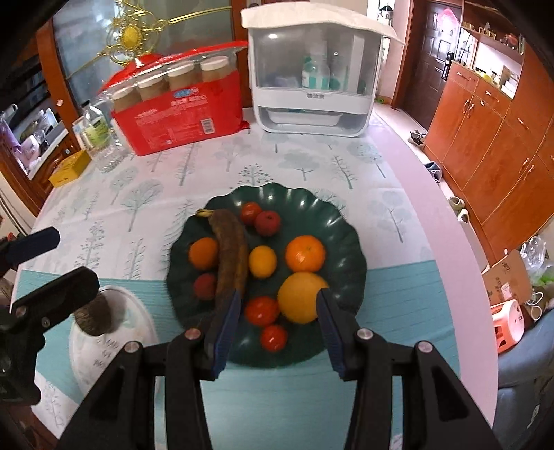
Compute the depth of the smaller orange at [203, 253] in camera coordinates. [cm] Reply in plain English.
The smaller orange at [203, 253] lies at roughly 23.3 cm from the camera.
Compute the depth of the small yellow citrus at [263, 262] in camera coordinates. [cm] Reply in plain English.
The small yellow citrus at [263, 262] lies at roughly 22.9 cm from the camera.
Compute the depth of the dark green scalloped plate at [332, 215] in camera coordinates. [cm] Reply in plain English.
The dark green scalloped plate at [332, 215] lies at roughly 27.5 cm from the camera.
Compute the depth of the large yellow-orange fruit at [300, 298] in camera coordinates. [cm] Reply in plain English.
The large yellow-orange fruit at [300, 298] lies at roughly 19.4 cm from the camera.
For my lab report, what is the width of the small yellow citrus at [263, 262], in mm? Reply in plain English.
A grasp on the small yellow citrus at [263, 262] requires a jaw opening of about 31 mm.
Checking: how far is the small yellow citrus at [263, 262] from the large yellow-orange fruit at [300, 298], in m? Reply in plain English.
The direct distance between the small yellow citrus at [263, 262] and the large yellow-orange fruit at [300, 298] works out to 0.059 m.
